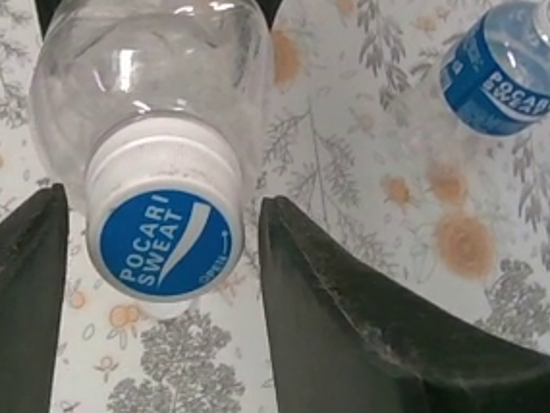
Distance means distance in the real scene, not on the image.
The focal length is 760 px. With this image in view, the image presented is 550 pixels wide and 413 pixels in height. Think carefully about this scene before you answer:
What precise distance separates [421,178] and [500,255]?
0.068m

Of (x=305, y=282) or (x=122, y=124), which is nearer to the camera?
(x=305, y=282)

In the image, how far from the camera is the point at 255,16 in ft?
0.638

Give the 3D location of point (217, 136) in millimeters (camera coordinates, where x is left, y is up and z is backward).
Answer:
(12, 14, -151)

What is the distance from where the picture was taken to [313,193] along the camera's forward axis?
472 mm

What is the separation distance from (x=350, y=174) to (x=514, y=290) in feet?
0.406

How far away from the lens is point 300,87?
0.494 metres

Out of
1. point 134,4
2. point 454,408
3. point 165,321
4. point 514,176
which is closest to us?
point 454,408

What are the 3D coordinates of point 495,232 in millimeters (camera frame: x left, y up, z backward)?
(-138, -15, -511)

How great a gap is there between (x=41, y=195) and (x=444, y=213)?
0.394 metres

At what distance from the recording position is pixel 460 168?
0.518 meters

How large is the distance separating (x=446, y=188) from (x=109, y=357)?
0.797 feet

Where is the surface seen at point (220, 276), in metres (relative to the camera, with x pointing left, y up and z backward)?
(0.010, -0.013, -0.146)

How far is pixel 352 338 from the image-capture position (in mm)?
83

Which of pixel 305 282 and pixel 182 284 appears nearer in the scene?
pixel 305 282

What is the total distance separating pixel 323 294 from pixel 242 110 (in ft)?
0.273

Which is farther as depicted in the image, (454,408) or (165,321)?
(165,321)

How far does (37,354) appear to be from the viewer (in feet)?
0.370

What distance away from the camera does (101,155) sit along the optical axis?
14.4 cm

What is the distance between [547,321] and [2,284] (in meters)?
0.459

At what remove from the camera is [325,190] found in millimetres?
476

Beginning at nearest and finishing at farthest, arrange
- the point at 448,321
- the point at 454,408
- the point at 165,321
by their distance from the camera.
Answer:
the point at 454,408 < the point at 448,321 < the point at 165,321

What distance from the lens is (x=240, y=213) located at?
0.471 feet
